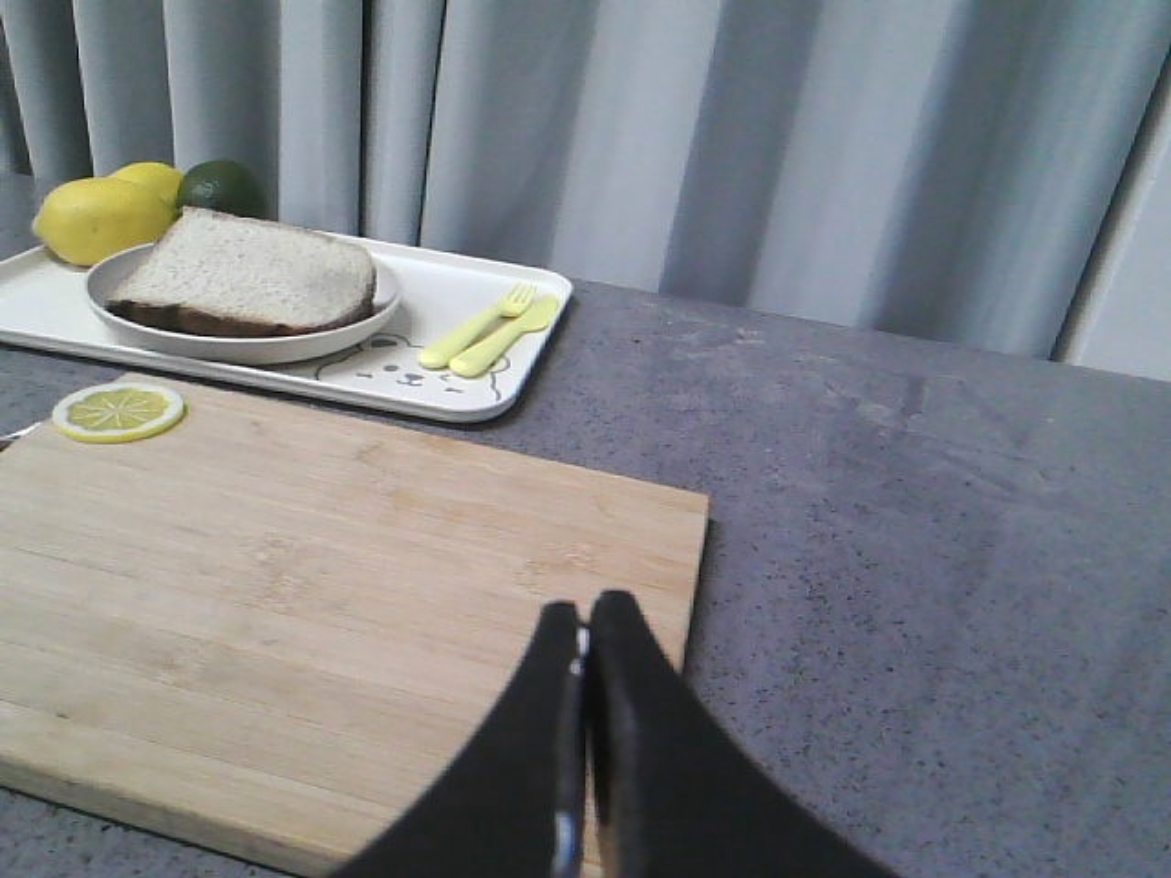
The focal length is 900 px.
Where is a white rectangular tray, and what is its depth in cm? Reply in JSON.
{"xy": [46, 315], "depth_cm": 57.3}
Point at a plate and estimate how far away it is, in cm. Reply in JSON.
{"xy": [282, 348], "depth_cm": 53.5}
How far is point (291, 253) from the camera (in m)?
0.579
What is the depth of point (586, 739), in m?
0.087
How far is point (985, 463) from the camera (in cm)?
56.4
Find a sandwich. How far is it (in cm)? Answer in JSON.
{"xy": [229, 275], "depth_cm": 55.3}
